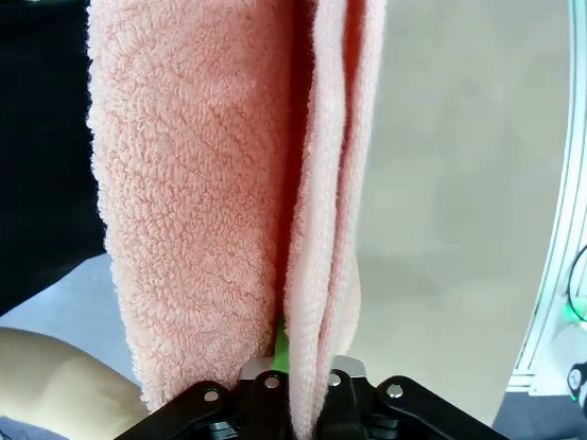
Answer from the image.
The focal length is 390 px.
closest to cam between the point at [535, 183] and the point at [564, 186]?
The point at [535, 183].
closest to cam between the point at [364, 270] and the point at [385, 59]?
The point at [385, 59].
Depth to the point at [450, 157], please. Use metres. Roughly is fine.
Around 0.48 meters.
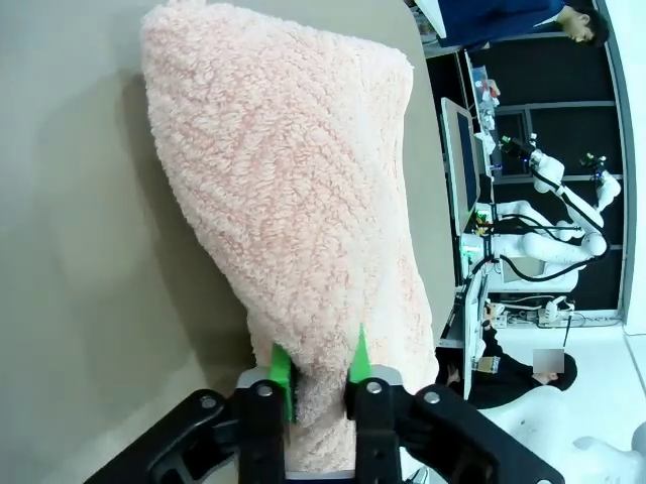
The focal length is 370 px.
closest to cam between the point at [271, 286] and the point at [455, 123]?
The point at [271, 286].
closest to cam between the point at [594, 387] and the point at [30, 85]?
The point at [30, 85].
Depth to the point at [596, 126], please. Use metres. Roughly is fine.
Around 3.10 meters.
